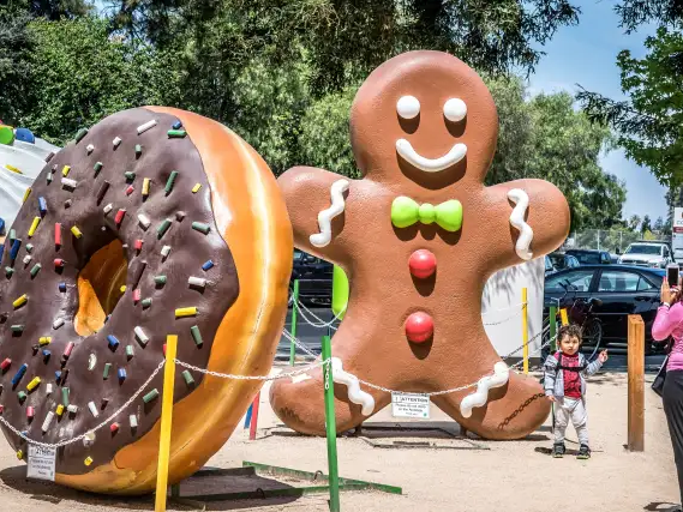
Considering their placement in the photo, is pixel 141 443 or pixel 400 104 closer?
pixel 141 443

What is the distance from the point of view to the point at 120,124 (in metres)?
7.92

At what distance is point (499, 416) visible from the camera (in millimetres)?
10530

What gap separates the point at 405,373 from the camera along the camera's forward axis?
10.4m

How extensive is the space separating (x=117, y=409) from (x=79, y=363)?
0.48m

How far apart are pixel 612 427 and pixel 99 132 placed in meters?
6.35

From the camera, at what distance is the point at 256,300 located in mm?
7024

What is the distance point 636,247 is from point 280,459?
39.4 meters

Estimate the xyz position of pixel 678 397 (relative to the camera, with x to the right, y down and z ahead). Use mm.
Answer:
(2082, 875, 7289)

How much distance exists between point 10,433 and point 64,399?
784mm

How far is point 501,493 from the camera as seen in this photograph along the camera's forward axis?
8388mm

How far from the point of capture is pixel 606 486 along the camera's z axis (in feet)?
28.7

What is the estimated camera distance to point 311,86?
19.3 metres

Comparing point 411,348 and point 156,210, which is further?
point 411,348

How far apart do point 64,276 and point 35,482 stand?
59.6 inches

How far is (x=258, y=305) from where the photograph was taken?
7.03 metres

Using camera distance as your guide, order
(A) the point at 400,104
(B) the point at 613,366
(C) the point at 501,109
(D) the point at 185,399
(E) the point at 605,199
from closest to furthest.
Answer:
(D) the point at 185,399 → (A) the point at 400,104 → (B) the point at 613,366 → (C) the point at 501,109 → (E) the point at 605,199

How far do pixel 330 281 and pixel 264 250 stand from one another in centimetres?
2194

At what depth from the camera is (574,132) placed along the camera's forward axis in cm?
5265

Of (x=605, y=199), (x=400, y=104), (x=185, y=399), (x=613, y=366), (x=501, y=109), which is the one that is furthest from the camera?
(x=605, y=199)

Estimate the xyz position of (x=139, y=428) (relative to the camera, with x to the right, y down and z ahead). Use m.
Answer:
(-1.20, 1.03, 7.12)

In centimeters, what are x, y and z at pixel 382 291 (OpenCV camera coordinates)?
(36, 32, 1042)

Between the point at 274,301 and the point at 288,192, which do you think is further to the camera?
the point at 288,192
